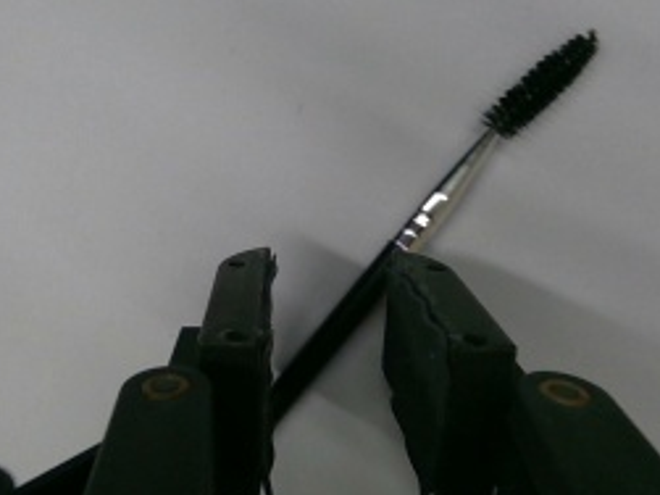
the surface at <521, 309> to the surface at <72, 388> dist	9.5 centimetres
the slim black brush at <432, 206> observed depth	11.8 centimetres
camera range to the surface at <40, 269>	12.5 centimetres
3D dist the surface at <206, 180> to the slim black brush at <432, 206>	4.9 centimetres
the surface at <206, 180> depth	12.4 centimetres
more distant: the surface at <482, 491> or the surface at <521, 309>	The surface at <521, 309>
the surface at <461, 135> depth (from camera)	12.0 centimetres
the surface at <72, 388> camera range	12.0 centimetres
